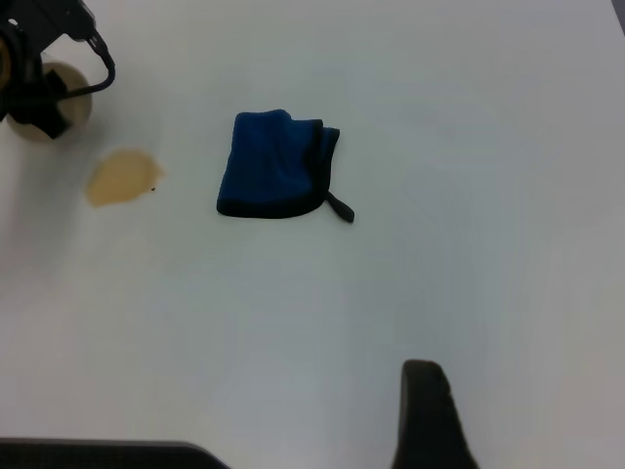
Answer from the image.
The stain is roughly 7.6 centimetres across.
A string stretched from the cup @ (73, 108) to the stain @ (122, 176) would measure 8.2 centimetres.
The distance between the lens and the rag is 59.0 centimetres.
